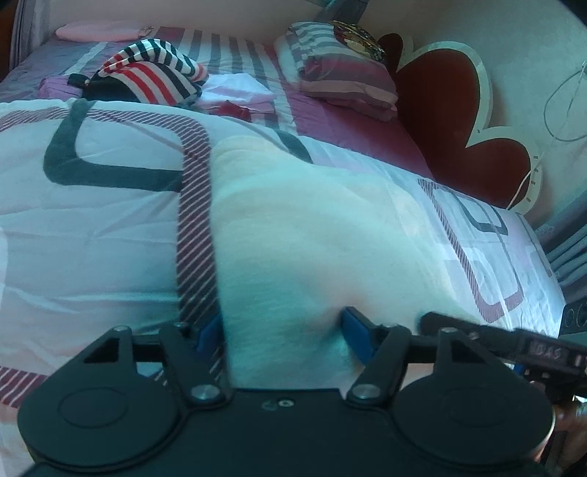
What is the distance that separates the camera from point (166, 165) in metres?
0.19

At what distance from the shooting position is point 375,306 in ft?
0.51

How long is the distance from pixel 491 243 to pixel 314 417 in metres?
0.52

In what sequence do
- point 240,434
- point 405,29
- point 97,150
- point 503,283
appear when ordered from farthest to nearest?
point 405,29 → point 503,283 → point 97,150 → point 240,434

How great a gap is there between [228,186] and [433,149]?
1279 mm

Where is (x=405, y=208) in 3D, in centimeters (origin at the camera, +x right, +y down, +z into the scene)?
(11.2, -3.8, 24.0)

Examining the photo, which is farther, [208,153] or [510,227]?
[510,227]

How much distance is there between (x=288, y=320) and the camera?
132 millimetres

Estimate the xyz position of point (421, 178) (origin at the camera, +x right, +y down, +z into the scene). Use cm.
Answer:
(21.6, -11.2, 39.2)

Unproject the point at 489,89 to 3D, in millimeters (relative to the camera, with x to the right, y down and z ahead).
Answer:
(892, -698, 791)

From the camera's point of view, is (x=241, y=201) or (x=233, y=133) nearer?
(x=241, y=201)

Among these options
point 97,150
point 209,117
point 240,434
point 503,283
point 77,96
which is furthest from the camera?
point 77,96

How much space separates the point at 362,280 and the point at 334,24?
152.8 cm

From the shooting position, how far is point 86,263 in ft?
0.42

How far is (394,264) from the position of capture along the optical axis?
17.5cm

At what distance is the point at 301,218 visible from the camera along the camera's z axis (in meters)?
0.17

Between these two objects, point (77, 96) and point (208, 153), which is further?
point (77, 96)

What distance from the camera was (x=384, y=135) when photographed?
1107 mm

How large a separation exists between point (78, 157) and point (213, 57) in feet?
3.64

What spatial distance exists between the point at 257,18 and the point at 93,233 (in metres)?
1.67

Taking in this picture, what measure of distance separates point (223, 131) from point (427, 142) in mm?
1248

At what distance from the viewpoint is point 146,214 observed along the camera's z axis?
16.2 centimetres

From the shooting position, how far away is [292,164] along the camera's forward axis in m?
0.20
